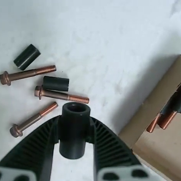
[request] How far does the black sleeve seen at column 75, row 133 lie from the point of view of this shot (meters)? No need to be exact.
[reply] About 0.12 m
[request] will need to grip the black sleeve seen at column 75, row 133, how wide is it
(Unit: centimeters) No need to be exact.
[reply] About 3 cm
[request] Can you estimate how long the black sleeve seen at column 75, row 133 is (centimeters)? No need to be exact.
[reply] About 4 cm
